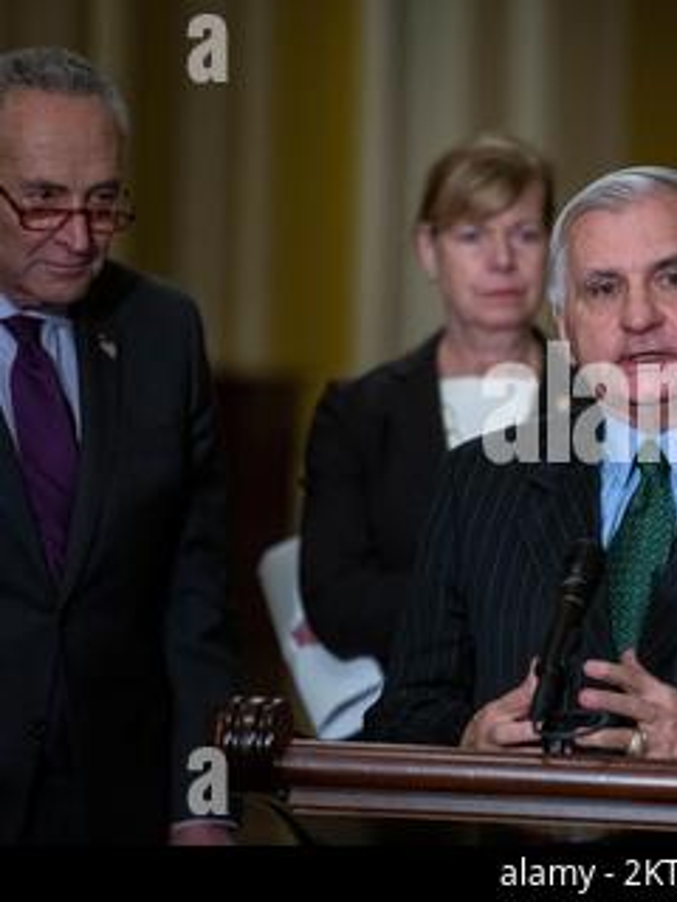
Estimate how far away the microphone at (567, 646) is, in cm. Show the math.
Edge pixels: (587, 539), (540, 733)
True size parallel to the image plane ≈ 19.6 cm
Apparent size = √((587 - 540)² + (733 - 539)²) = 200 px
Focal length ≈ 4760 px
Distance from the camera = focal length × true size / apparent size = 4760 × 19.6 / 200 = 466.5 cm
